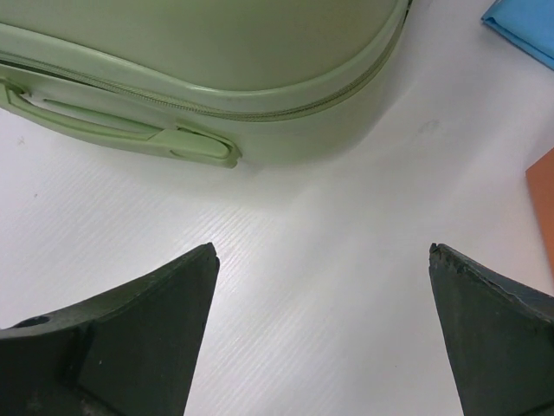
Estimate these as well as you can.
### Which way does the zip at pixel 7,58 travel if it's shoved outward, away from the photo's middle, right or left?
left

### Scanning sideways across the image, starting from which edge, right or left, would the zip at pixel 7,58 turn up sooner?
left

